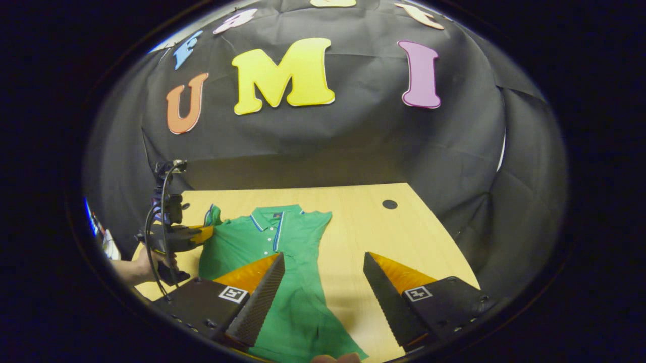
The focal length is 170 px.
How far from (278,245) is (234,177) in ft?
1.28

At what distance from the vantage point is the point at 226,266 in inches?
11.53

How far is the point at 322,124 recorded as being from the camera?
47.1 centimetres

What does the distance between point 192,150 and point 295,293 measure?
27.75 inches

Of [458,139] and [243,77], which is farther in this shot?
[458,139]

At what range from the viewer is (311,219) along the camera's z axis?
1.538 feet

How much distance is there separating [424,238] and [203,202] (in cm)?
82.6

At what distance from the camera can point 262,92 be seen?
41.2 centimetres

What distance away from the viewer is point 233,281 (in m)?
0.08

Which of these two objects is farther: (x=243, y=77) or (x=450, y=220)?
(x=450, y=220)

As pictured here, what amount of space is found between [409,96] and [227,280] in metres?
0.61

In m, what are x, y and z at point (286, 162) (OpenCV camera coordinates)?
(-0.133, -0.093, 0.555)

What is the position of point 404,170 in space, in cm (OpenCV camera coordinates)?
(32.4, -7.0, 59.5)

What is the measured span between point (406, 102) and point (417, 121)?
88 mm

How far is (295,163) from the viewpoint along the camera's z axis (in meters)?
0.56

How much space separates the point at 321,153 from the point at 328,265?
1.286ft

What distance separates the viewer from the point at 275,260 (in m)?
0.13

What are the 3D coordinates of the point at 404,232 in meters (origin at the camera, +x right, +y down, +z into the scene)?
(0.233, 0.154, 0.407)

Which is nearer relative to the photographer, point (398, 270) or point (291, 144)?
point (398, 270)

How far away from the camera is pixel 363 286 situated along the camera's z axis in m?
0.28

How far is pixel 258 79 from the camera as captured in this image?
1.264ft

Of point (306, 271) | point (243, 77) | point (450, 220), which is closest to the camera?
point (306, 271)

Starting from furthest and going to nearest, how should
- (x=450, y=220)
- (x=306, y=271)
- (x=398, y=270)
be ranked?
(x=450, y=220) > (x=306, y=271) > (x=398, y=270)
